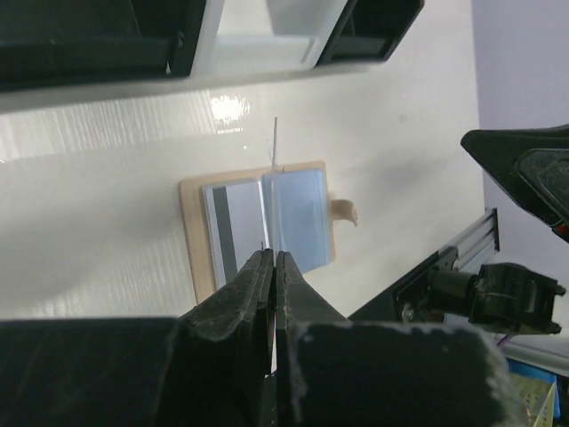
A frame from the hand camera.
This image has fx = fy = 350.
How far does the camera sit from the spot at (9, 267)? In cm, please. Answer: 18.5 cm.
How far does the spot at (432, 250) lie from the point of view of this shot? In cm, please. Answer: 52.5 cm.
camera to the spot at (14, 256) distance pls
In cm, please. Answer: 18.6 cm.
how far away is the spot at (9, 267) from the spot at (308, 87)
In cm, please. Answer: 27.2 cm.
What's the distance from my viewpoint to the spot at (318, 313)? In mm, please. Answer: 80 mm.
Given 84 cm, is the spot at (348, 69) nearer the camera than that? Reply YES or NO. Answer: YES.
